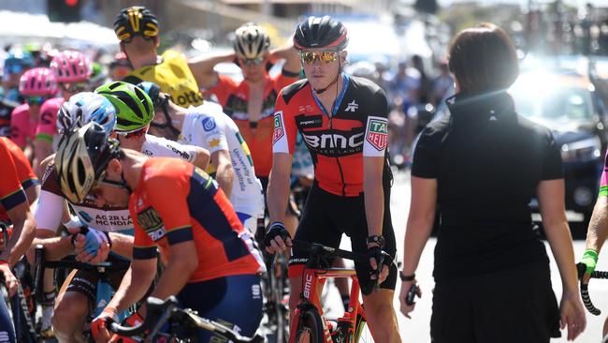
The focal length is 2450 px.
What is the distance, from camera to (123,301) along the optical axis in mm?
10461

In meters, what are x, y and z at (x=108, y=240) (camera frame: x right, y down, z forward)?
(-0.93, 0.33, 11.66)

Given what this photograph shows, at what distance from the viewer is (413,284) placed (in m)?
11.1

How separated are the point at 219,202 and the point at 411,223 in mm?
890

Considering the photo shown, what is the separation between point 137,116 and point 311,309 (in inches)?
58.1

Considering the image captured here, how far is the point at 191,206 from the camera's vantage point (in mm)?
10242

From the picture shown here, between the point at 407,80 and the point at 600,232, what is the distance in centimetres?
4452

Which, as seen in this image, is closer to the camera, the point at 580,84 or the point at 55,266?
the point at 55,266

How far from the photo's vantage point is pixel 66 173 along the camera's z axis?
32.9 feet

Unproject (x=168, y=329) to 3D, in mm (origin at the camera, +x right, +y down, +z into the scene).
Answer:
(-577, 673, 10453)

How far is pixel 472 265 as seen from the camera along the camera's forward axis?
34.4 feet

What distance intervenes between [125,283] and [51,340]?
751 centimetres

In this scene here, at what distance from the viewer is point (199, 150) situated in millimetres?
13594

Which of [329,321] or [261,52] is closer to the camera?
[329,321]

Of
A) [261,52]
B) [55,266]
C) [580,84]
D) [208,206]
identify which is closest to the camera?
[208,206]

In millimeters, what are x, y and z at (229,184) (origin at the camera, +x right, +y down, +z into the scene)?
(-429, 73, 14102)

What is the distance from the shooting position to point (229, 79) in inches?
847

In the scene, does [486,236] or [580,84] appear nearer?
[486,236]

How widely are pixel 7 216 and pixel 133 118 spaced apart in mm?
1369

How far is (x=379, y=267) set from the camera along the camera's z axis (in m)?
12.8

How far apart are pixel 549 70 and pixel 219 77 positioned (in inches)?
555

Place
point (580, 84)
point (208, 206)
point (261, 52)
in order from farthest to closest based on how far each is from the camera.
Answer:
1. point (580, 84)
2. point (261, 52)
3. point (208, 206)

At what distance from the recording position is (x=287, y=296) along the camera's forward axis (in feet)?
68.1
